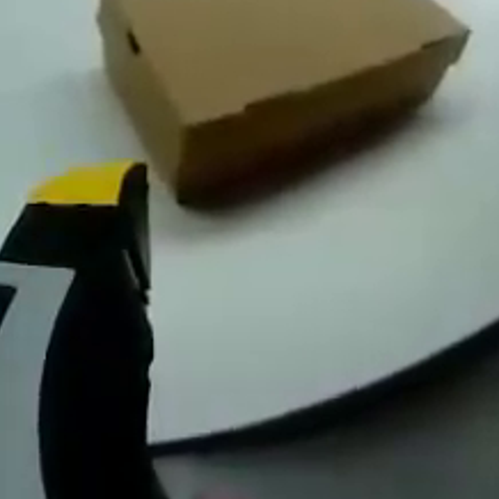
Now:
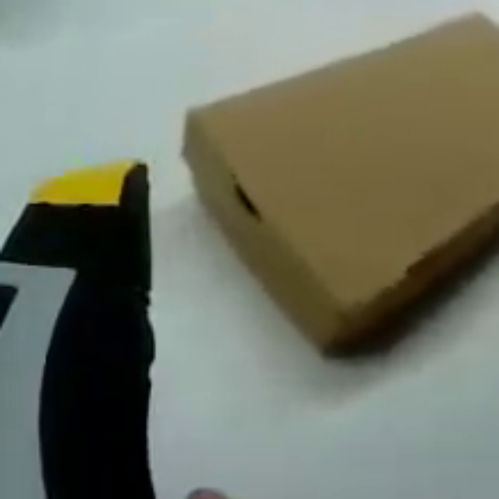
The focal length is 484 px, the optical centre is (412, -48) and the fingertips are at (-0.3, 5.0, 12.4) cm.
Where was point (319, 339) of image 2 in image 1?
[172, 178]
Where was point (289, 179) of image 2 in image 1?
[171, 31]
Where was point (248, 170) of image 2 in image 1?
[141, 21]
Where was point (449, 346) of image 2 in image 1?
[307, 216]
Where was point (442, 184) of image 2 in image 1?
[298, 55]
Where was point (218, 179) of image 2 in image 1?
[117, 31]
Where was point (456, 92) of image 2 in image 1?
[328, 0]
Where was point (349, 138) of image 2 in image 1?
[227, 13]
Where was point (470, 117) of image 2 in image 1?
[335, 18]
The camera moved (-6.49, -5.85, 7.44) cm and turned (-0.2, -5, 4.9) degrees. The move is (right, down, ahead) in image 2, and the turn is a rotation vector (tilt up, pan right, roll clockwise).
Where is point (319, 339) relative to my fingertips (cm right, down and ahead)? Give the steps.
In image 1: (172, 178)
Lens distortion: too large to triangulate
Depth ≈ 20.4 cm
Right of the camera ≈ -5.2 cm
Down from the camera ≈ 21.9 cm
Offset = (right, down, depth) − fingertips = (-5.2, 21.9, 20.4) − (-0.3, 5.0, 12.4) = (-4.9, 16.9, 8.0) cm
Between the fingers? no
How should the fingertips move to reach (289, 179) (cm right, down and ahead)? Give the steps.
In image 1: (171, 31)
Lens distortion: too large to triangulate
Depth ≈ 23.9 cm
Right of the camera ≈ -6.7 cm
Down from the camera ≈ 12.5 cm
Offset = (right, down, depth) − fingertips = (-6.7, 12.5, 23.9) − (-0.3, 5.0, 12.4) = (-6.4, 7.5, 11.5) cm
Between the fingers? no
